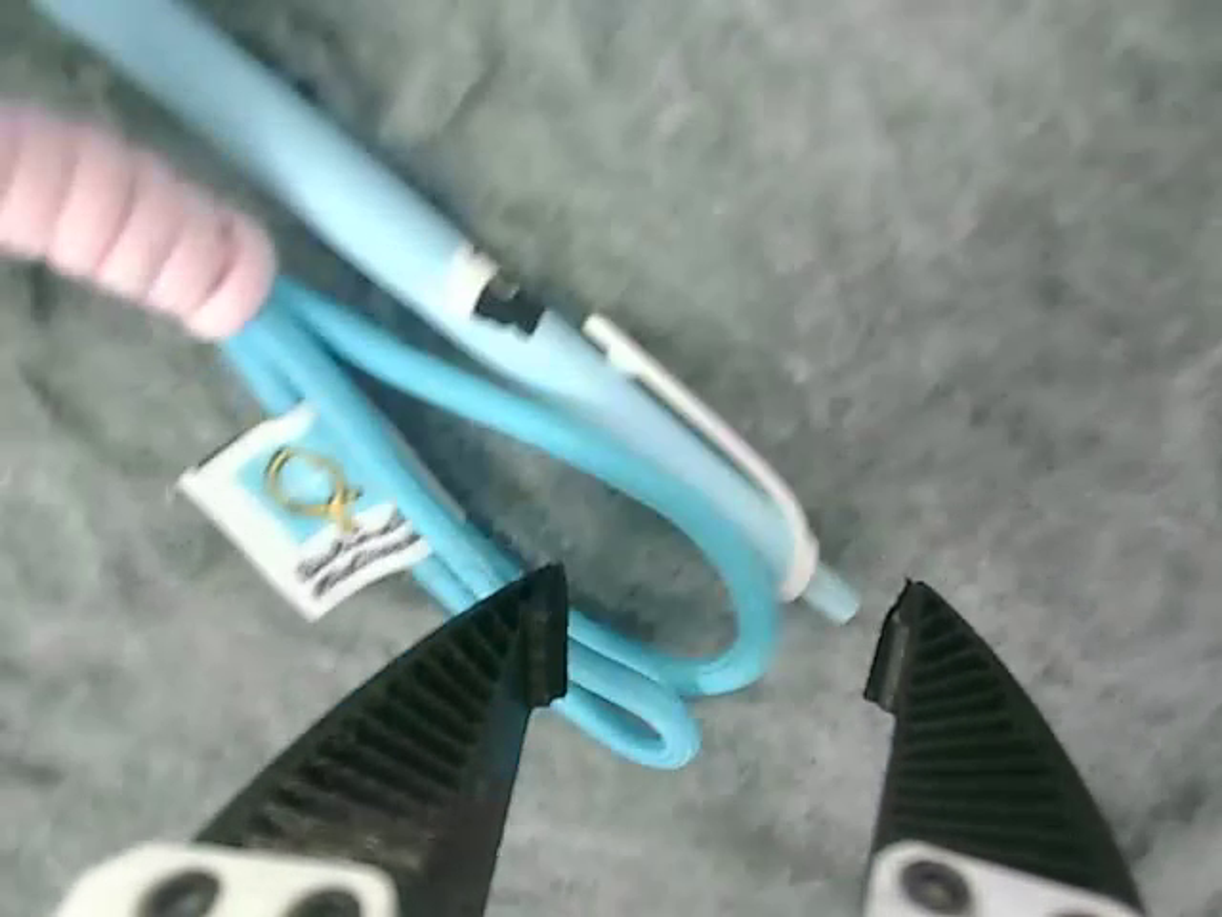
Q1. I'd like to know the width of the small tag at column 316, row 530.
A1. Approx. 0.028 m.

